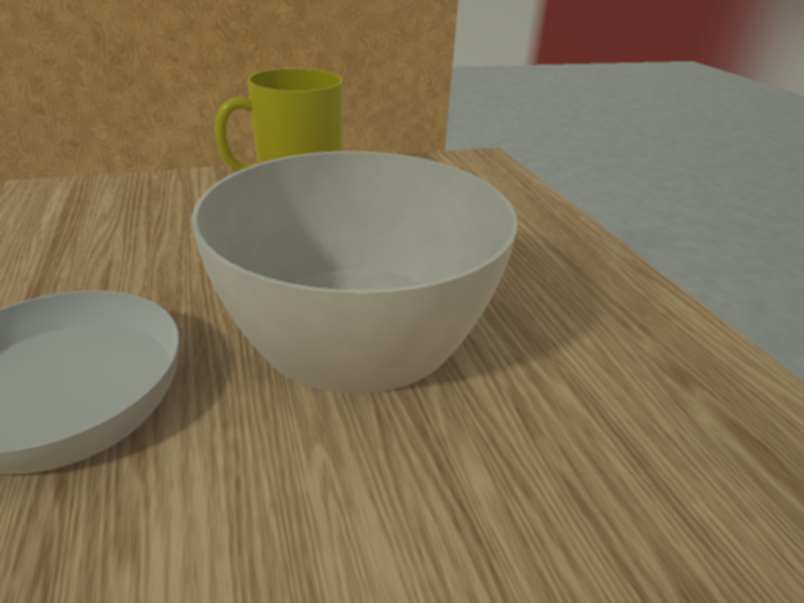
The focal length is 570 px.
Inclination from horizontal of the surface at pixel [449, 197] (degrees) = 80
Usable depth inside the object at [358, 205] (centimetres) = 8
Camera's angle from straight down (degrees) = 56
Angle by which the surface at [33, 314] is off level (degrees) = 74
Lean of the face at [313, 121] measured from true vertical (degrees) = 1
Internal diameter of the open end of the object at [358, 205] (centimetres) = 18
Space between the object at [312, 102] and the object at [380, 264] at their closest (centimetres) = 10
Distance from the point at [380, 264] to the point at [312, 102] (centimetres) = 16
